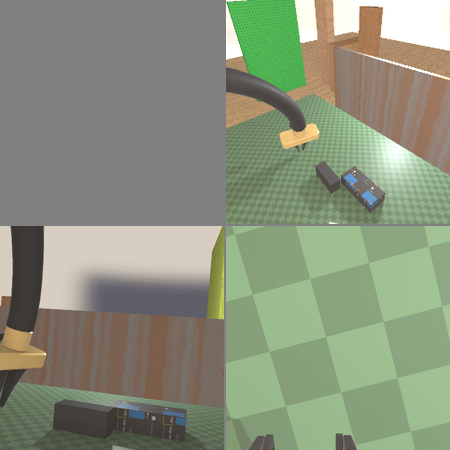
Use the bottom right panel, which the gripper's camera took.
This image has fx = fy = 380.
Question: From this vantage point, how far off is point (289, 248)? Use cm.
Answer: 10.4 centimeters

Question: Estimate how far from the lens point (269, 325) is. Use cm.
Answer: 10.6 centimeters

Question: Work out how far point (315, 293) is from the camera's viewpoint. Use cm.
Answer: 10.5 centimeters

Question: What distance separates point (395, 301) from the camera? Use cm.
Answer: 10.5 centimeters

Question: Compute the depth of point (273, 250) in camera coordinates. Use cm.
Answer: 10.4 centimeters

